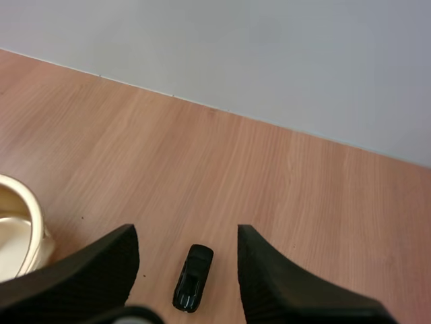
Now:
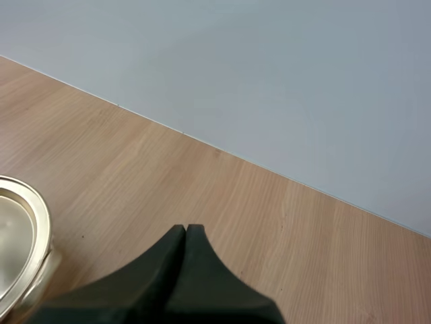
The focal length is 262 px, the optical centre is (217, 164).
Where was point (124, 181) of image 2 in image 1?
[117, 155]
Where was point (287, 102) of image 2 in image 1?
[280, 42]
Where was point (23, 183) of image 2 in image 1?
[4, 171]
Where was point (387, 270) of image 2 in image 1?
[405, 211]
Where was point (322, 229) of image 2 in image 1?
[333, 178]
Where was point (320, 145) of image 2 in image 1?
[323, 87]
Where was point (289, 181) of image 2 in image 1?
[293, 133]
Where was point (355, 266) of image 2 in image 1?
[370, 212]
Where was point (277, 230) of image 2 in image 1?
[284, 185]
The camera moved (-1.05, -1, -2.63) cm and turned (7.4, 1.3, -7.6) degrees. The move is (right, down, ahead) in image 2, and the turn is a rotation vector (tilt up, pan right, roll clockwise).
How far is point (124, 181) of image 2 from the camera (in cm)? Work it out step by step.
Same point in image 1: (117, 155)
Lens distortion: small
Without the rotation = (117, 155) rotated by (-7.4, -1.3, 7.6) degrees = (110, 175)
Parallax in x = 110 - 124 = -14 px
Pixels from centre = 110 - 217 = -107 px
Depth = (focal length · move right - pixels from centre · move ahead) / parallax = (262 · (-1.05) - (-107) · (-2.63)) / (-14) = (-275.1 - 281.41) / (-14) = -556.51 / (-14) = 39.8 cm
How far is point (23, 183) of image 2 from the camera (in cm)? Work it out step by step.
Same point in image 1: (4, 171)
Lens distortion: small
Without the rotation = (4, 171) rotated by (-7.4, -1.3, 7.6) degrees = (-8, 176)
Parallax in x = -8 - 23 = -31 px
Pixels from centre = -8 - 217 = -225 px
Depth = (focal length · move right - pixels from centre · move ahead) / parallax = (262 · (-1.05) - (-225) · (-2.63)) / (-31) = (-275.1 - 591.75) / (-31) = -866.85 / (-31) = 28.0 cm
